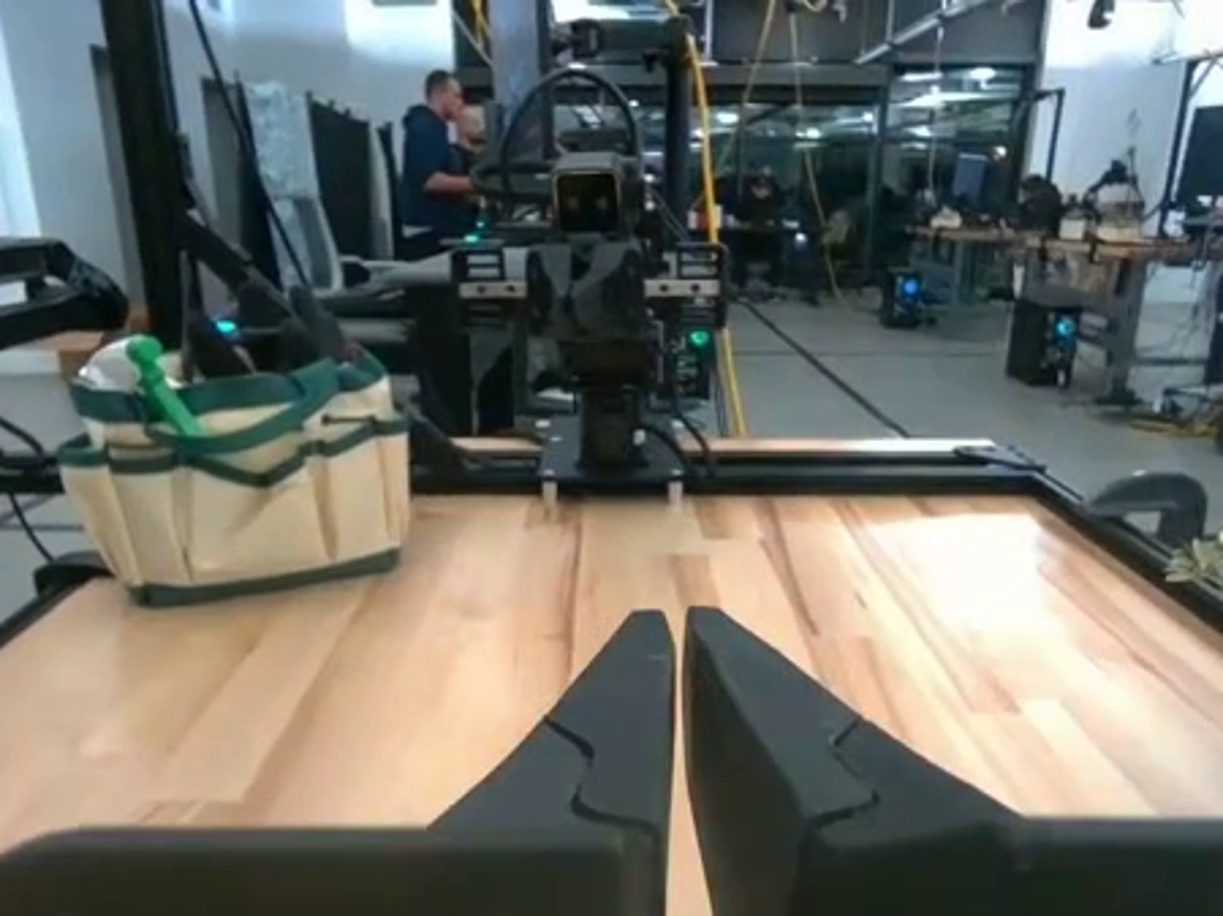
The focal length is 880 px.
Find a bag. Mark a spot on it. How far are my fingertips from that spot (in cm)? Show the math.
Where the fingertips would meet: at (677, 645), depth ≈ 10.9 cm
Bag: at (254, 506), depth ≈ 53.4 cm
Ahead = object depth - fingertip depth = 53.4 - 10.9 = 42.5 cm
Right of the fingertips ≈ -21.6 cm
Down from the fingertips ≈ -1.2 cm
Distance = sqrt(ahead^2 + right^2 + down^2) = sqrt(42.5^2 + (-21.6)^2 + (-1.2)^2) = 47.7 cm
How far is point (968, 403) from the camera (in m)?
4.57
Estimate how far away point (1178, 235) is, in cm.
434.2
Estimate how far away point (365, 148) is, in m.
5.10
